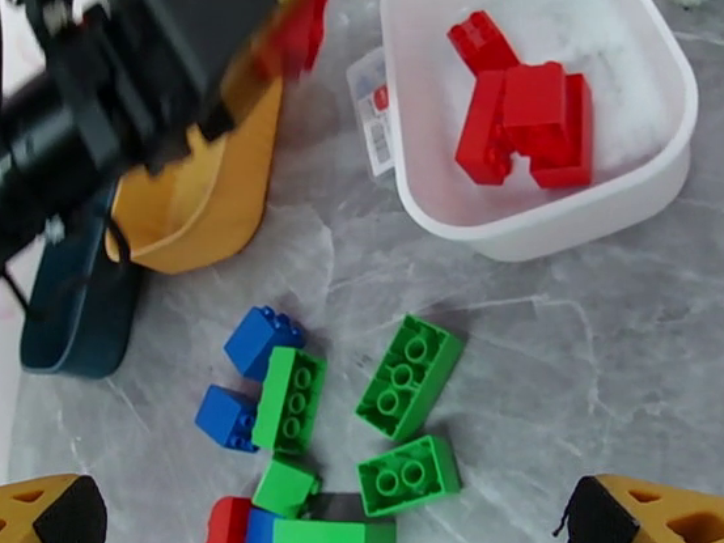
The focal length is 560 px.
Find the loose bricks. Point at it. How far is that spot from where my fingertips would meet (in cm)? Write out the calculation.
Where the fingertips would meet: pixel (342, 515), depth ≈ 9.0 cm
Loose bricks: pixel (407, 372), depth ≈ 29.5 cm
Ahead = object depth − fingertip depth = 29.5 − 9.0 = 20.5 cm
Right of the fingertips ≈ 4.1 cm
Down from the fingertips ≈ 2.2 cm
Distance = √(ahead² + right² + down²) = √(20.5² + 4.1² + 2.2²) = 21.0 cm
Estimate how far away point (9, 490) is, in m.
0.079
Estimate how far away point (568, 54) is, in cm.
32.0
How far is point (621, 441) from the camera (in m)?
0.219
